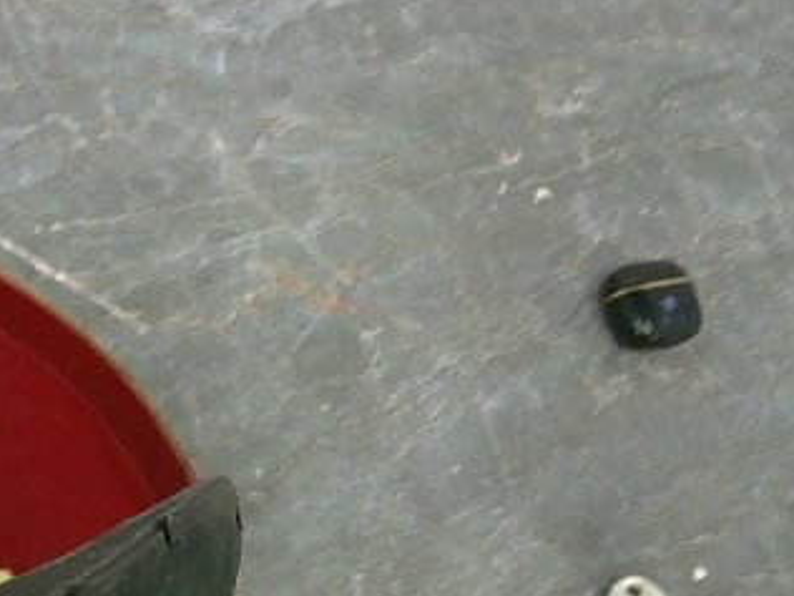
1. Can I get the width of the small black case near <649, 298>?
It measures about 2.0 in.
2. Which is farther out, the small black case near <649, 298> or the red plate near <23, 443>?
The farther one is the small black case.
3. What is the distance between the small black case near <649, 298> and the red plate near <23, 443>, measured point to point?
11.1 in or so.
